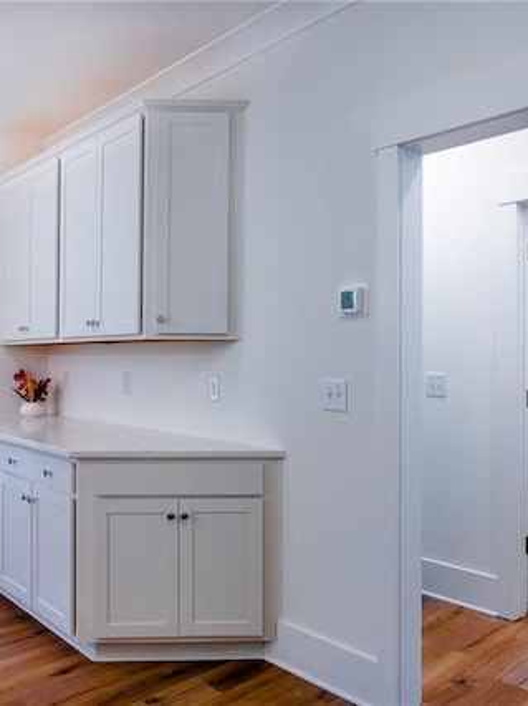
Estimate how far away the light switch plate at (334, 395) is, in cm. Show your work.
Edges: (335, 378), (335, 412)
Actual size ≈ 12.6 cm
Size in the image = 412 - 378 = 34 px
Focal length ≈ 640 px
Distance from the camera = focal length × actual size / size in the image = 640 × 12.6 / 34 = 237.2 cm
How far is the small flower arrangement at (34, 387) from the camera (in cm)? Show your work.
Edges: (13, 380), (51, 380)
Actual size ≈ 23.0 cm
Size in the image = 51 - 13 = 38 px
Distance from the camera = focal length × actual size / size in the image = 640 × 23.0 / 38 = 387.4 cm
